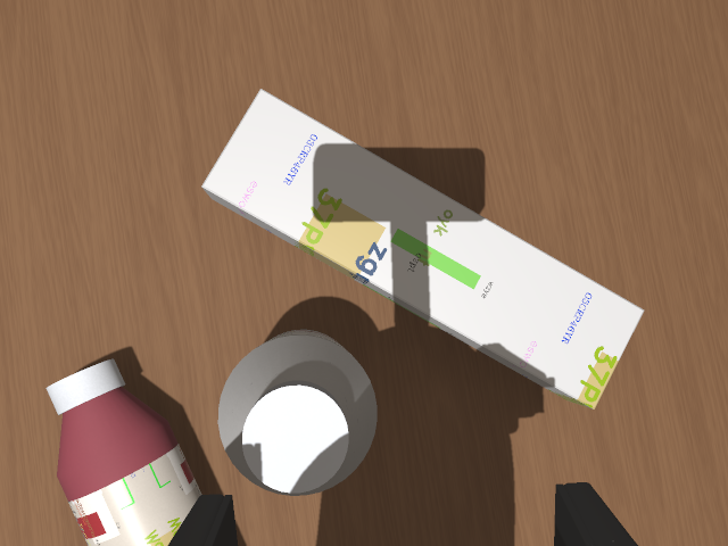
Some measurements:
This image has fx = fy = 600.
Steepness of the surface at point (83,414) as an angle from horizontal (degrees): 27 deg
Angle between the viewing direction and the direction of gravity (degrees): 7 deg
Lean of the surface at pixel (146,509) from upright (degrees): 67 deg
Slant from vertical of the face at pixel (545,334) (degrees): 90 deg
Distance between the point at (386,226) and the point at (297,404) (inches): 5.2 inches
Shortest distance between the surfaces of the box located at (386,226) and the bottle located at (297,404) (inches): 1.2 inches
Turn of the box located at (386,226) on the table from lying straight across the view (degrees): 29 deg
